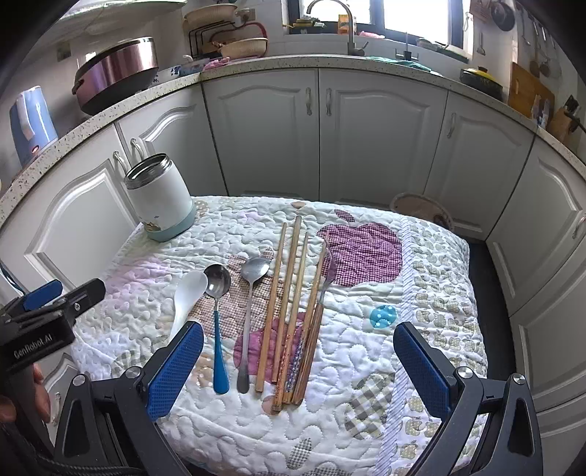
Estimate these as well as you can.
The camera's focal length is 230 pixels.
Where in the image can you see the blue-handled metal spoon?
(217, 319)
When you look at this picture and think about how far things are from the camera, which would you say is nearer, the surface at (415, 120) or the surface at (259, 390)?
the surface at (259, 390)
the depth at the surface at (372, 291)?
263 millimetres
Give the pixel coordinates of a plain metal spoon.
(250, 303)
